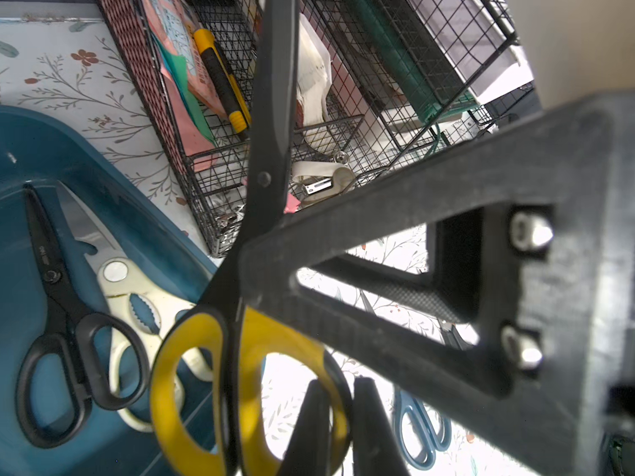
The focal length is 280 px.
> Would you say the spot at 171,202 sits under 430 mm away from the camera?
yep
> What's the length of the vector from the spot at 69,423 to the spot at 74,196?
About 15.3 cm, straight-line.
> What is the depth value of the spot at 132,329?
21.9 cm or so.
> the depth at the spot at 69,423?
Around 20.0 cm.
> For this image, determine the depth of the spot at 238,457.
The camera is 9.3 cm from the spot at 238,457.
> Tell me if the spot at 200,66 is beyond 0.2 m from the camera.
yep
